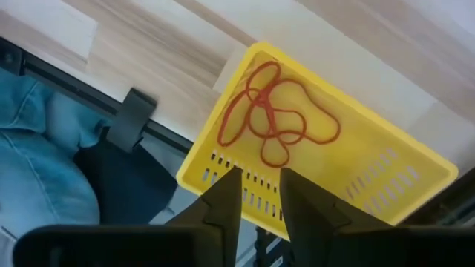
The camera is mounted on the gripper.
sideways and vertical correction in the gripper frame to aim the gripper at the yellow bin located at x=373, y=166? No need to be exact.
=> 11 cm to the right / 4 cm down.
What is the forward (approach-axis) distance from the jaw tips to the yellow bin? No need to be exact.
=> Around 9 cm.
